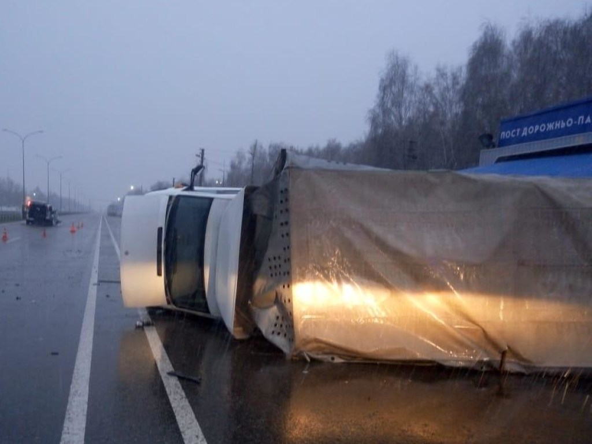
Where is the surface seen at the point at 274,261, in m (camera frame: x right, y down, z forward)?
(-0.24, 0.44, 7.55)

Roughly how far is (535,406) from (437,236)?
198 centimetres

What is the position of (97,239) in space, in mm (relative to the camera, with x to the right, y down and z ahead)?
(-9810, 871, 33219)

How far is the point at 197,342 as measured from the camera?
27.6 feet

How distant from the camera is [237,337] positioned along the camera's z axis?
840 cm

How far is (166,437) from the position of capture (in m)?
5.05

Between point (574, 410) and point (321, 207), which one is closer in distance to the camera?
point (574, 410)

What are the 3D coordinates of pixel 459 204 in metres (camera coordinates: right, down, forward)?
(1.76, -0.18, 7.20)

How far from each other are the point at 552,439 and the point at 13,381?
487 centimetres

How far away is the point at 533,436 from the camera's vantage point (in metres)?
5.29

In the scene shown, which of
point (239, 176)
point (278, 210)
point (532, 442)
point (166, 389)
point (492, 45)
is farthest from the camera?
point (239, 176)

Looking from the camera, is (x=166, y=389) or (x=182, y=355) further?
(x=182, y=355)

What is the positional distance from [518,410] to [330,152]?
178 ft

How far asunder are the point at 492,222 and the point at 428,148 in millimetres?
31489

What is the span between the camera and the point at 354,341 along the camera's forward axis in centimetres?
711

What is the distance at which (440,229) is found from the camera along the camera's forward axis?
7184mm

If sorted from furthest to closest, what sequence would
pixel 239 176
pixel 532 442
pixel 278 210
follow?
pixel 239 176 → pixel 278 210 → pixel 532 442

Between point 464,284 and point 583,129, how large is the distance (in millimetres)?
9358

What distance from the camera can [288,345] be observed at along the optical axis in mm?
7426

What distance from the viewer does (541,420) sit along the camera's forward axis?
5.68 meters

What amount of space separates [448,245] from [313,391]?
2.14 m

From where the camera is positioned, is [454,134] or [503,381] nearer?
[503,381]

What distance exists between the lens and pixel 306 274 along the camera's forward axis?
7.19 m
